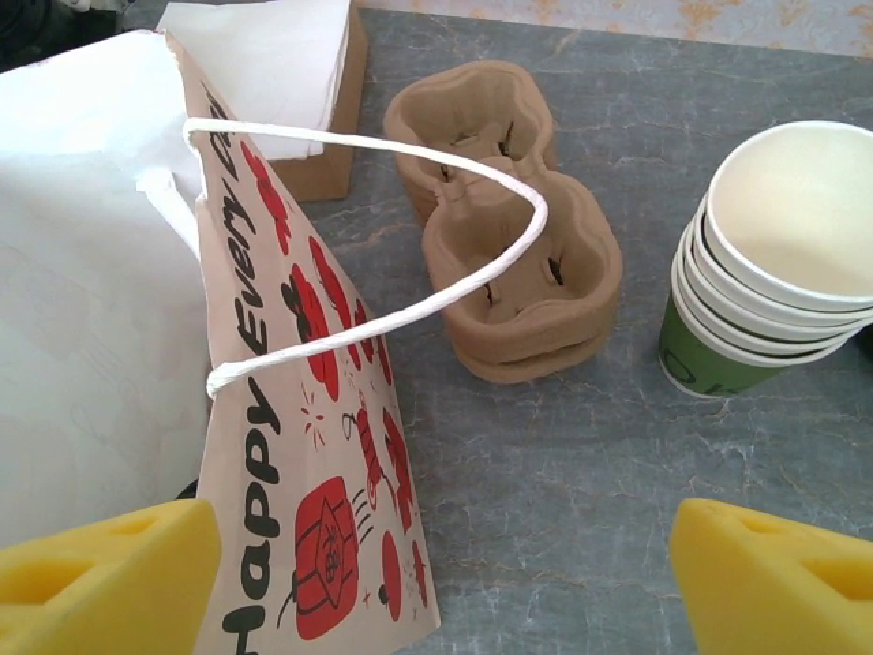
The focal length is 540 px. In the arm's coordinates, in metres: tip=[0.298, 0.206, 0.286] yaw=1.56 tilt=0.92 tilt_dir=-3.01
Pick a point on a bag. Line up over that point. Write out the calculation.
Bag: pixel (307, 476)
Going straight down, the gripper lands at: (518, 566)
Error right in the image ≈ -0.052 m
Error up in the image ≈ 0.019 m
Image right, in the arm's axes = (cos(yaw), sin(yaw)) = (cos(1.56), sin(1.56)) = (0.011, 1.000)
Image up, in the arm's axes = (-sin(yaw), cos(yaw)) = (-1.000, 0.011)
Move = error right × image right + error up × image up = -0.052 × (0.011, 1.000) + 0.019 × (-1.000, 0.011) = (-0.020, -0.052) m
Goal = tip + move = (0.298, 0.206) + (-0.020, -0.052) = (0.278, 0.154) m
Length of the move = √((-0.020)² + (-0.052)²) = 0.056 m
Lined up before the move (within 0.02 m)? 0.056 ≥ 0.02, so no
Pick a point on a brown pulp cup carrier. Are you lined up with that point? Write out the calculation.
Brown pulp cup carrier: pixel (543, 317)
Going straight down, the gripper lands at: (518, 566)
Error right in the image ≈ 0.026 m
Error up in the image ≈ 0.118 m
Image right, in the arm's axes = (cos(yaw), sin(yaw)) = (cos(1.56), sin(1.56)) = (0.011, 1.000)
Image up, in the arm's axes = (-sin(yaw), cos(yaw)) = (-1.000, 0.011)
Move = error right × image right + error up × image up = 0.026 × (0.011, 1.000) + 0.118 × (-1.000, 0.011) = (-0.118, 0.027) m
Goal = tip + move = (0.298, 0.206) + (-0.118, 0.027) = (0.180, 0.233) m
Length of the move = √((-0.118)² + 0.027²) = 0.121 m
Lined up (within 0.02 m)? 0.121 ≥ 0.02, so no
